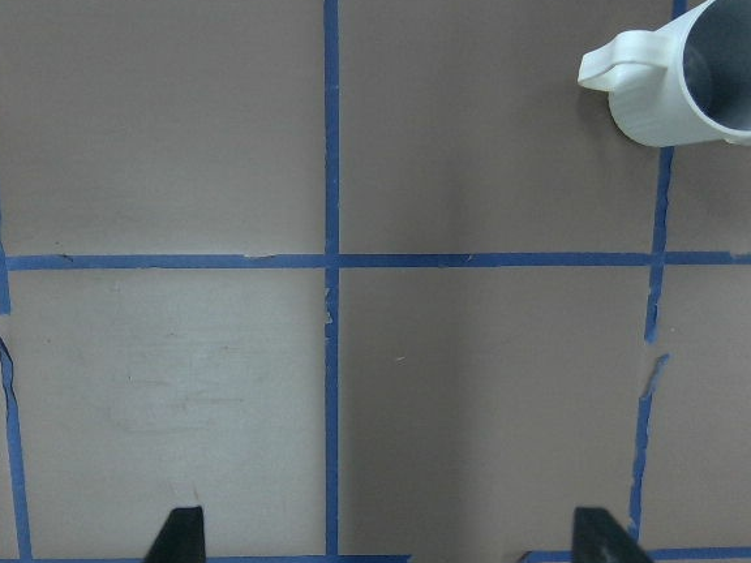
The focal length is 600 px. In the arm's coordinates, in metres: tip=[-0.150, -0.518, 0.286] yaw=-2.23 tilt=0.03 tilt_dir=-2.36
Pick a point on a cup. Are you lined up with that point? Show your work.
Cup: at (670, 98)
Going straight down, the gripper lands at: (346, 338)
Gap right in the picture ≈ 0.185 m
Gap up in the picture ≈ 0.150 m
Picture right, in the arm's axes = (cos(yaw), sin(yaw)) = (cos(-2.23), sin(-2.23)) = (-0.612, -0.790)
Picture up, in the arm's axes = (-sin(yaw), cos(yaw)) = (0.790, -0.612)
Move = gap right · picture right + gap up · picture up = 0.185 · (-0.612, -0.790) + 0.150 · (0.790, -0.612) = (0.005, -0.238) m
Target = tip + move = (-0.150, -0.518) + (0.005, -0.238) = (-0.145, -0.756) m
Distance to move = √(0.005² + (-0.238)²) = 0.238 m
Lined up (within 0.02 m)? 0.238 ≥ 0.02, so no
